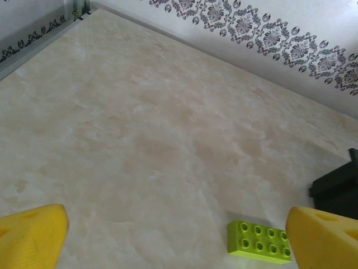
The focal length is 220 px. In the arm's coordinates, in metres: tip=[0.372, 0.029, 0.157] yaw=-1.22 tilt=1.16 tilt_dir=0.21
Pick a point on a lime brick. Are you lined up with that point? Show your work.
Lime brick: pixel (259, 241)
Where the gripper would land, going straight down: (127, 267)
Error right in the image: about 0.129 m
Error up in the image: about 0.026 m
Image right, in the arm's axes = (cos(yaw), sin(yaw)) = (cos(-1.22), sin(-1.22)) = (0.344, -0.939)
Image up, in the arm's axes = (-sin(yaw), cos(yaw)) = (0.939, 0.344)
Move = error right * image right + error up * image up = 0.129 * (0.344, -0.939) + 0.026 * (0.939, 0.344) = (0.069, -0.112) m
New position = tip + move = (0.372, 0.029) + (0.069, -0.112) = (0.441, -0.083) m
Length of the move = sqrt(0.069^2 + (-0.112)^2) = 0.132 m
Lined up (within 0.02 m)? 0.132 >= 0.02, so no
